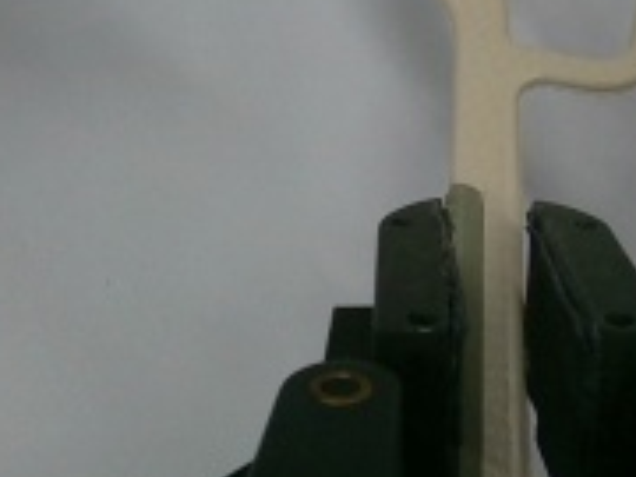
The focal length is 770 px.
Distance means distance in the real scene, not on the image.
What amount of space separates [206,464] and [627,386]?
0.313 feet

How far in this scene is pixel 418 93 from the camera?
0.536 ft

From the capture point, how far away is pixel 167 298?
16.0 cm

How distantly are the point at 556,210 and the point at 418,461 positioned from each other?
0.036 metres

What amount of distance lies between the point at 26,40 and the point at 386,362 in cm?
15.1

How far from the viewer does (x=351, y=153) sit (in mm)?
162

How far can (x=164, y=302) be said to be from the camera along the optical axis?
6.30 inches

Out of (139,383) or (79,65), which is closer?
(139,383)

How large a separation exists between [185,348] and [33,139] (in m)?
0.063

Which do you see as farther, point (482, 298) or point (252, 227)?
point (252, 227)

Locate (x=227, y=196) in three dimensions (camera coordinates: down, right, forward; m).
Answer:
(-0.009, -0.018, 0.165)

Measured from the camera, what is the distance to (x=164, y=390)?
0.154 meters

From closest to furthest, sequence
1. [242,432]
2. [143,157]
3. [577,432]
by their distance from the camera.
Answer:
[577,432], [242,432], [143,157]

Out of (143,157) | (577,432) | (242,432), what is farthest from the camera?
(143,157)

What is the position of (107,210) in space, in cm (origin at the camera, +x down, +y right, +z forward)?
(-0.6, -4.4, 17.1)

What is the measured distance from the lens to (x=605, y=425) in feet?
0.235

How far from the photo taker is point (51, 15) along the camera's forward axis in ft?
0.632

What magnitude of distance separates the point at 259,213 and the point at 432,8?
60mm

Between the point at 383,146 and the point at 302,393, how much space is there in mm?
98

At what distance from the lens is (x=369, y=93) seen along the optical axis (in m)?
0.166

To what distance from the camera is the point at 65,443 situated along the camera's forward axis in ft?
0.507

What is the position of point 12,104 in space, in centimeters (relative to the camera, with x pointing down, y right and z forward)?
(-3.1, -6.9, 18.6)

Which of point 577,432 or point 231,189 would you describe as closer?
point 577,432
